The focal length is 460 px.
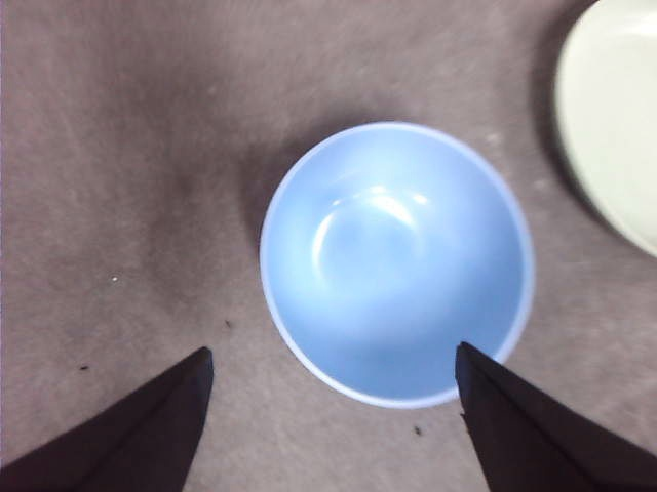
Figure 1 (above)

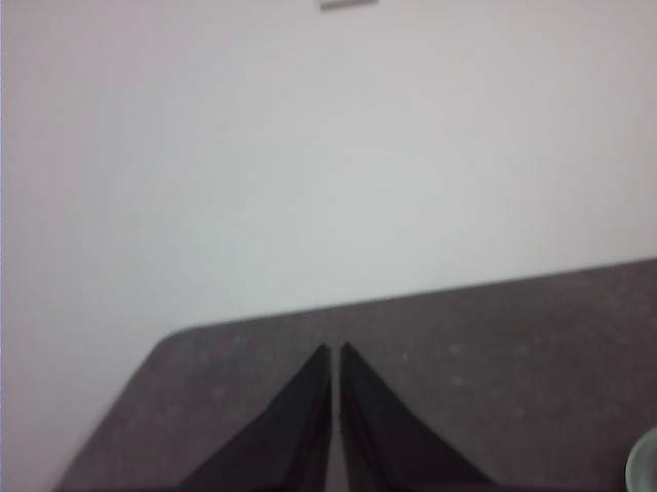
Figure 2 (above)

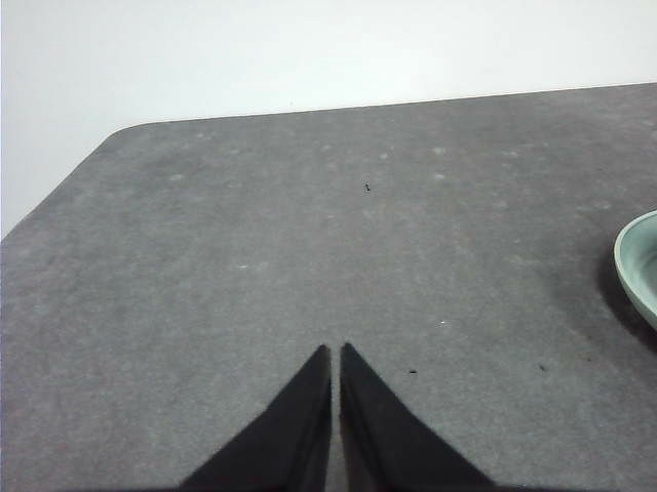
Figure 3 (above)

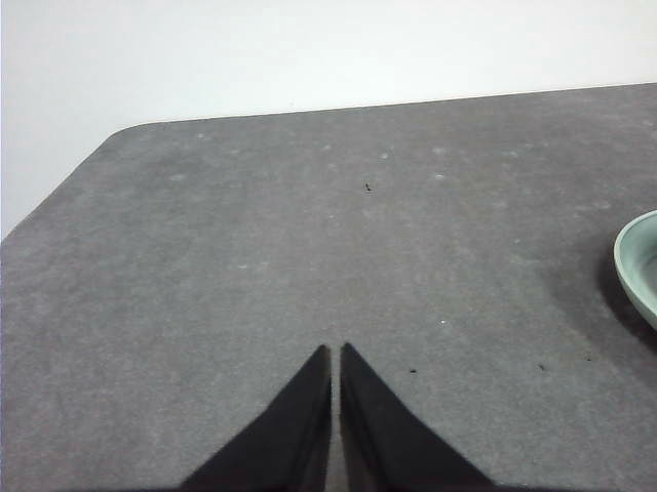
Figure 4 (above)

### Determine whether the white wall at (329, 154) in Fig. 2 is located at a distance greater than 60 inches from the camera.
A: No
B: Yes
A: No

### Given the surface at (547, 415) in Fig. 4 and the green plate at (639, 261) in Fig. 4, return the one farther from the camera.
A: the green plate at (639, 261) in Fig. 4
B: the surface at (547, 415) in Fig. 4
A: the green plate at (639, 261) in Fig. 4

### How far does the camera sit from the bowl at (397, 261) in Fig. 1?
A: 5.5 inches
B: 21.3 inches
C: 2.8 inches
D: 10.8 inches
D: 10.8 inches

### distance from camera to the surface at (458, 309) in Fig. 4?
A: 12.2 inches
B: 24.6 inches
A: 12.2 inches

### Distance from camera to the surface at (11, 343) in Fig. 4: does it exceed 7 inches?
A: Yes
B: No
A: Yes

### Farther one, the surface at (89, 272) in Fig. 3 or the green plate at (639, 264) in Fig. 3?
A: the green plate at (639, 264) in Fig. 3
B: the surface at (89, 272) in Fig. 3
B: the surface at (89, 272) in Fig. 3

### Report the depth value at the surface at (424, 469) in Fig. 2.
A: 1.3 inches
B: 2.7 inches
B: 2.7 inches

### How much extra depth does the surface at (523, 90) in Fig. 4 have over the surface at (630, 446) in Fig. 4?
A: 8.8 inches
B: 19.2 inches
B: 19.2 inches

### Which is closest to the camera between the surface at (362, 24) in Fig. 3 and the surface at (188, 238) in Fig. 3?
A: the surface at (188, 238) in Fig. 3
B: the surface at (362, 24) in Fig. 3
A: the surface at (188, 238) in Fig. 3

